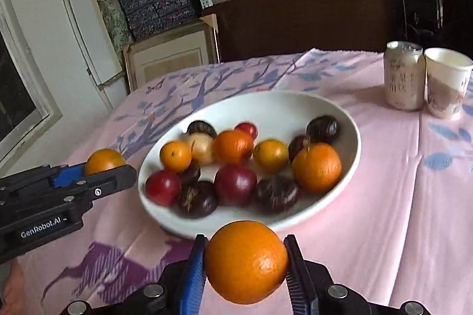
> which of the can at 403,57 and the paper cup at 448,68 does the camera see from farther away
can
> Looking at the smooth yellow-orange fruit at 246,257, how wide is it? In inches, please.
1.3
